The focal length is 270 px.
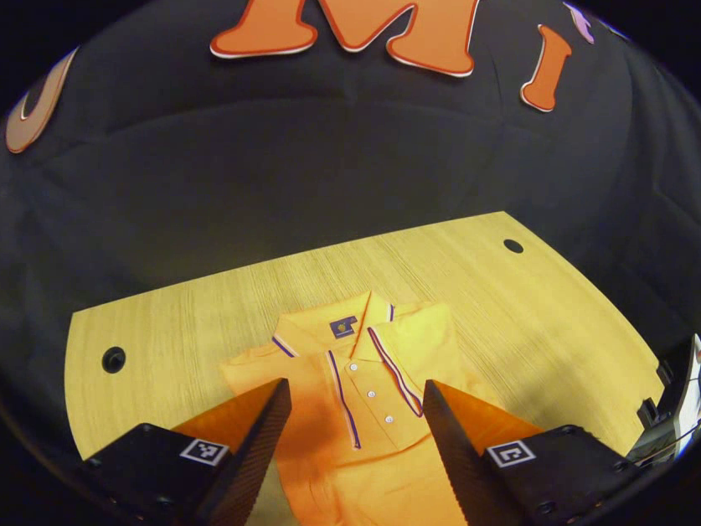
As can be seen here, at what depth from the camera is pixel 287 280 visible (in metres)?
0.457

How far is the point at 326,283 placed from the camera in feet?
1.495

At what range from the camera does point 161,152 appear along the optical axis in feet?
0.830

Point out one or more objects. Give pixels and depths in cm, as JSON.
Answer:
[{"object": "wooden table", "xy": [182, 321], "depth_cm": 36.7}, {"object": "orange polo shirt", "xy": [366, 446], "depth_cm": 24.8}, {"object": "short sleeve", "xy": [244, 374], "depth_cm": 30.8}]

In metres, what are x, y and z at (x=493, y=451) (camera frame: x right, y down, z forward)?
(0.049, 0.072, 0.060)

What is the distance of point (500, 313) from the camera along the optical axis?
0.418 metres

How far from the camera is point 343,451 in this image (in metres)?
0.240

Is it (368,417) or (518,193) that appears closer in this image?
(368,417)

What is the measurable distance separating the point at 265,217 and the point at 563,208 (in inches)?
37.34

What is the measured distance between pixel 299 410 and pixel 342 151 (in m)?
0.398

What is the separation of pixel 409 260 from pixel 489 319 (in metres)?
0.200

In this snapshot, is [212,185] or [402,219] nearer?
[212,185]

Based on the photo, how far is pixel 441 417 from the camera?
105mm

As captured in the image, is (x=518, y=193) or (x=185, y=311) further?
(x=518, y=193)

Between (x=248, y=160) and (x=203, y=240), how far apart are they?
0.546ft

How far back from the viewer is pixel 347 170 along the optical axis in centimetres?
39.0

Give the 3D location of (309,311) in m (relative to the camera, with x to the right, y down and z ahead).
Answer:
(-0.063, 0.083, 0.396)

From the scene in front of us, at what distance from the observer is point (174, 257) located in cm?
38.3
